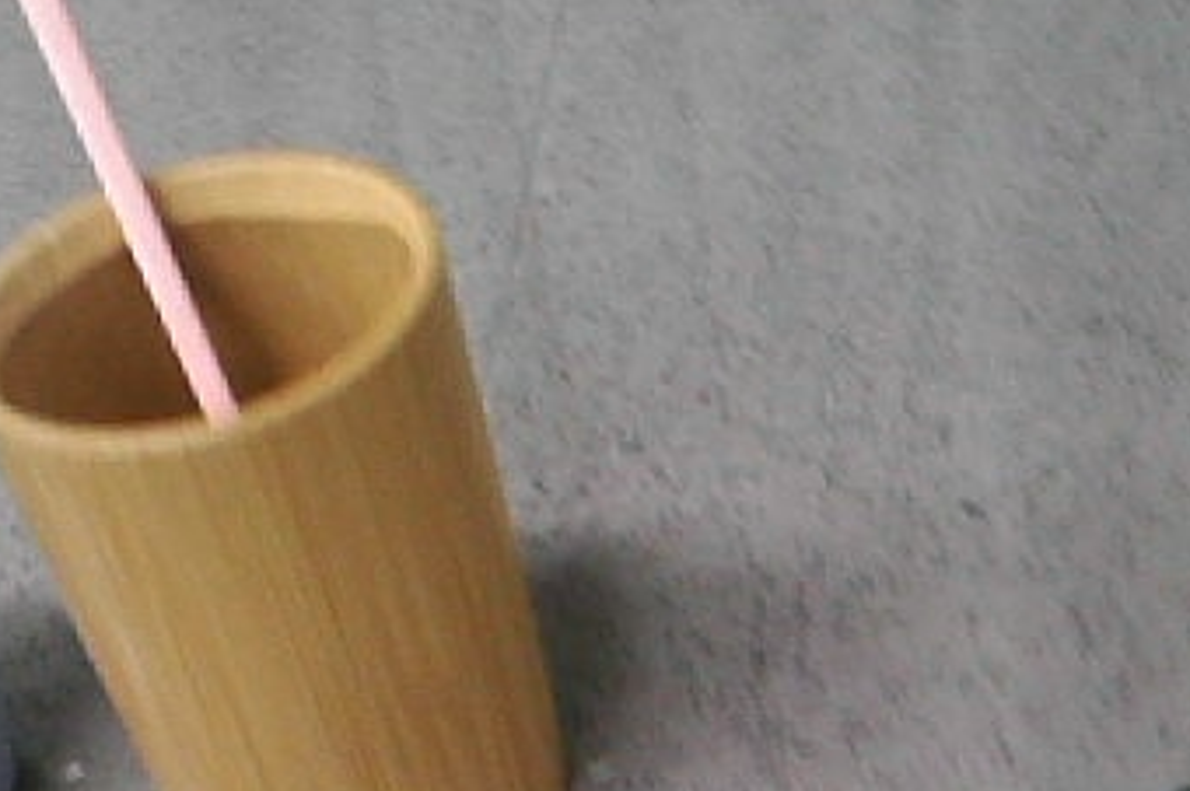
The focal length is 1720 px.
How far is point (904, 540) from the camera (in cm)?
39.6
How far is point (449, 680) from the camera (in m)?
0.301
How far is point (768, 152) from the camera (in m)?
0.529
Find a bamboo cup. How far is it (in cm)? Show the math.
Location: (288, 579)
Edges: (92, 651), (493, 450)
Span in the image = sqrt((493 - 92)**2 + (651 - 450)**2) = 449 px
Physical span ~ 7.6 cm
Distance = focal length * physical span / span in the image = 1720 * 7.6 / 449 = 29.1 cm
